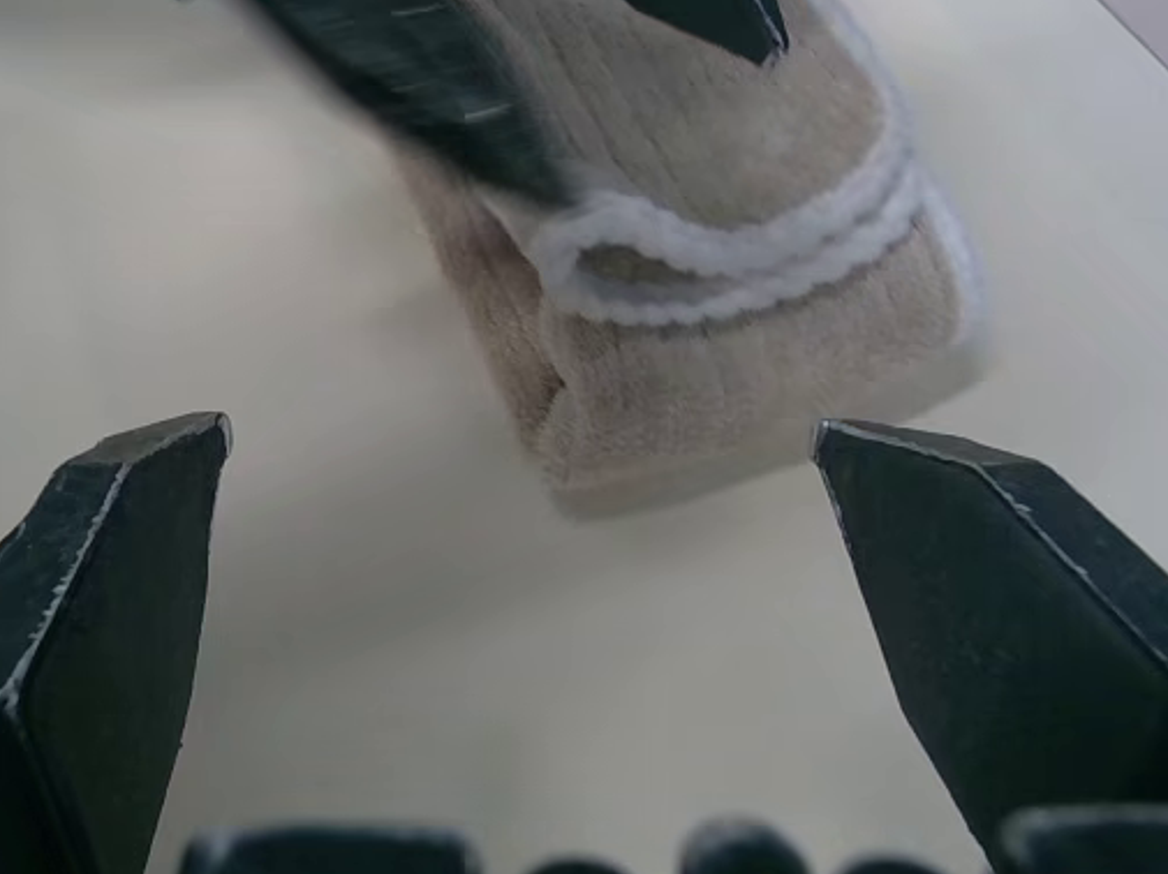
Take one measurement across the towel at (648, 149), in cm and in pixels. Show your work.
Physical size ≈ 12.5 cm
Edges: (435, 246), (871, 49)
Size in pixels = √((871 - 435)² + (246 - 49)²) = 478 px
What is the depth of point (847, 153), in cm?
21.6
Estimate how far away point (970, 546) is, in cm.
7.5
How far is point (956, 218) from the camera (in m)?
0.24
